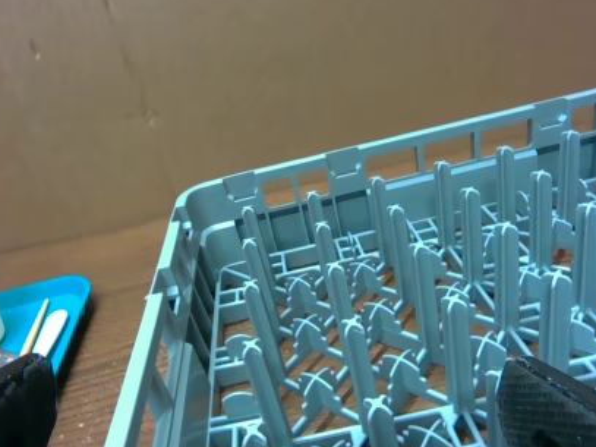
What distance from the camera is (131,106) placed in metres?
0.569

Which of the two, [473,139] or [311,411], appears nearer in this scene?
[311,411]

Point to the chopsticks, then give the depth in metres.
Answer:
(35,329), 0.436 metres

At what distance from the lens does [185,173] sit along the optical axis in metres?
0.615

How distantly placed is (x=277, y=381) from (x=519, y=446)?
0.242 metres

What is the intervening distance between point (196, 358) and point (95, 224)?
403 millimetres

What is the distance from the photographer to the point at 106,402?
0.358 m

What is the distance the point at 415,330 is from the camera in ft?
1.168

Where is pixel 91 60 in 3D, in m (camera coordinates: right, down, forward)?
(-0.243, -0.191, 0.540)

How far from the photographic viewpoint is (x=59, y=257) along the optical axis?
0.597 metres

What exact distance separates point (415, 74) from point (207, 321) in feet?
1.297

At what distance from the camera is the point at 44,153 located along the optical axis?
58.8cm

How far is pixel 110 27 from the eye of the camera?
524mm

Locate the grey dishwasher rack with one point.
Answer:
(442, 309)

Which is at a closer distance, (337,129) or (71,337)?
(71,337)

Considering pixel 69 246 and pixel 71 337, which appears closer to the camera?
pixel 71 337

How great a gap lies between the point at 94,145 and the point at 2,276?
202 millimetres

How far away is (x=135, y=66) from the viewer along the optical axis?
546 millimetres

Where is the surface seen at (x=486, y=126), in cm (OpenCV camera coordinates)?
(16.5, -8.5, 41.9)
